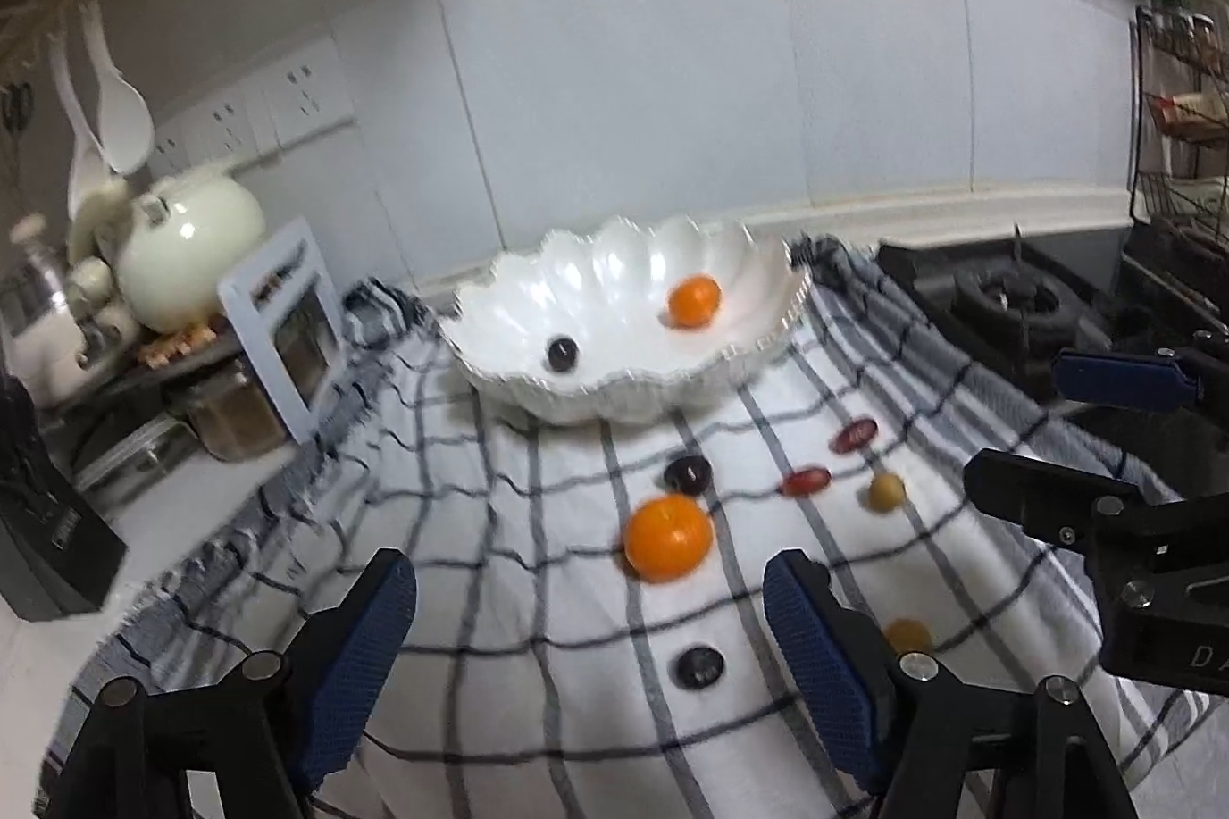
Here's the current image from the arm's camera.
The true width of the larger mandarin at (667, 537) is 5 centimetres.
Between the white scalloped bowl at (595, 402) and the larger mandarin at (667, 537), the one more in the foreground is the larger mandarin.
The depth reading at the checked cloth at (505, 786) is 20 centimetres.
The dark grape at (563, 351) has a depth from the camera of 43 centimetres.
